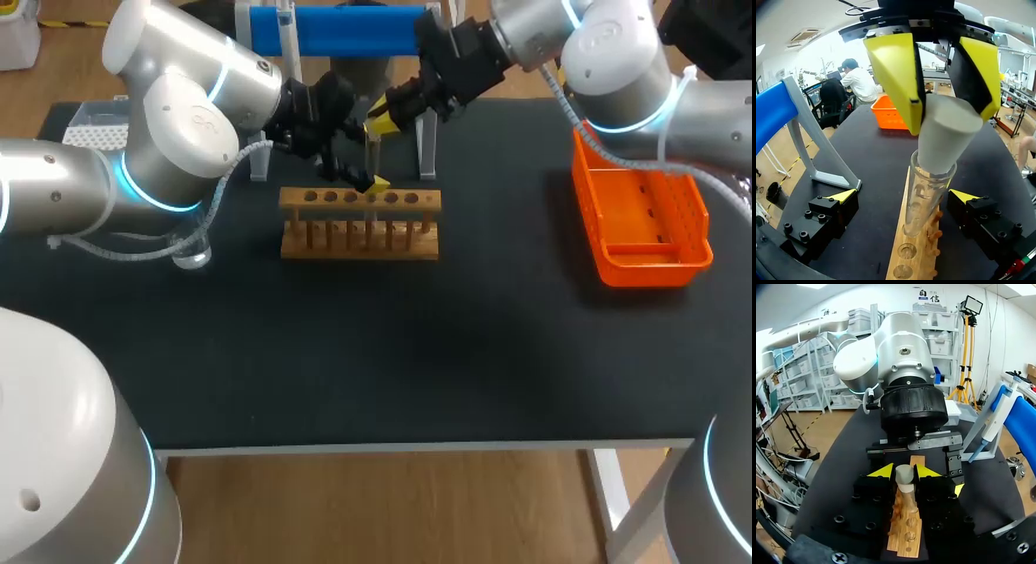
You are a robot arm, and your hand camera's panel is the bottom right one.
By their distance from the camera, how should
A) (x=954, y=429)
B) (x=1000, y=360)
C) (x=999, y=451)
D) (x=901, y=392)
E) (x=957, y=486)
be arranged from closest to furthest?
(x=901, y=392)
(x=957, y=486)
(x=999, y=451)
(x=954, y=429)
(x=1000, y=360)

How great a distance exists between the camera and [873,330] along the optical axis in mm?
1333

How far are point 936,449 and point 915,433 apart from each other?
33.4 cm

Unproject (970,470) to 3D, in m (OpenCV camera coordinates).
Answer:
(0.234, 0.152, 0.317)

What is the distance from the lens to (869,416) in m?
0.628

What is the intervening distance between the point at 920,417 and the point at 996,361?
9.082 ft

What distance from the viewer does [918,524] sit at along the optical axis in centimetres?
16.4

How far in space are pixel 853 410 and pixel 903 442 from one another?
227.9cm

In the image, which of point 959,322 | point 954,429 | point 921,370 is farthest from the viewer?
point 959,322

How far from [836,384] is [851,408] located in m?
0.530

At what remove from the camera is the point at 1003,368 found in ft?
5.362

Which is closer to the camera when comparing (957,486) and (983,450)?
(957,486)

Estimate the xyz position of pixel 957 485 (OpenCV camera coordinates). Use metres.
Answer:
(0.081, 0.085, 0.138)

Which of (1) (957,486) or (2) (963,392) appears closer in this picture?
(1) (957,486)

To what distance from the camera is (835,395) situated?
2.180 m

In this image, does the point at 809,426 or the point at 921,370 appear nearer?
the point at 921,370

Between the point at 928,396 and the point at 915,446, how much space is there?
0.073 m

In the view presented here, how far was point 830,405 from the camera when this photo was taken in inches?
90.99

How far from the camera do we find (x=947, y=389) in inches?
82.88

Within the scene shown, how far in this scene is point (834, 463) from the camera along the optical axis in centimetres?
39.5

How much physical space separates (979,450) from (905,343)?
263mm

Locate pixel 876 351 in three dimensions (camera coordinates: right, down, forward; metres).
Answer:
(-0.041, -0.142, 0.213)

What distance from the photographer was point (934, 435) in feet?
0.497
